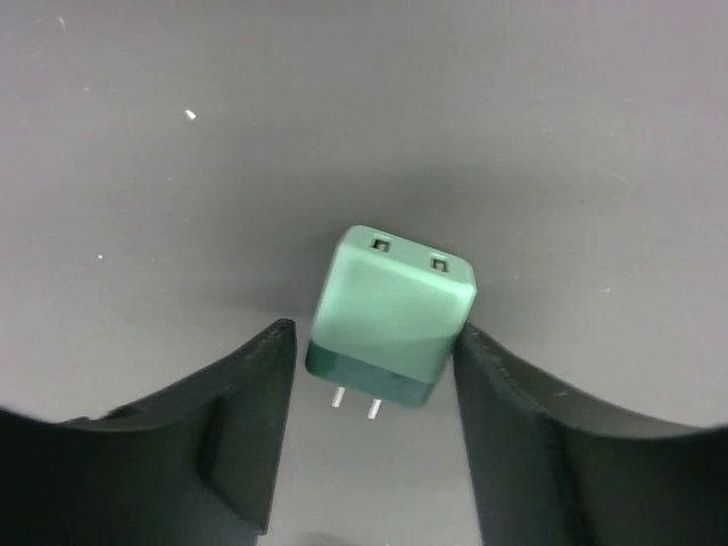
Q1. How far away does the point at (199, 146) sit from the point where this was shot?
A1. Around 13.9 cm.

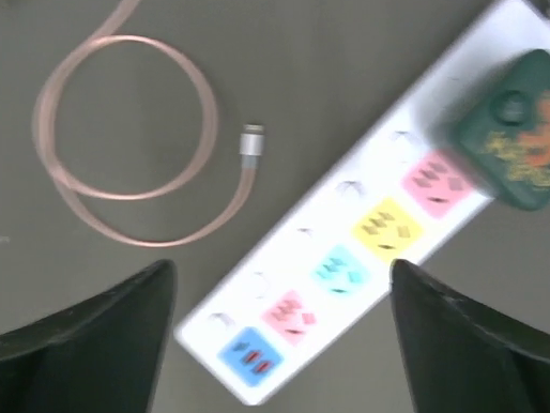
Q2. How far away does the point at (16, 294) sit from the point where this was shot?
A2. Around 35.2 cm.

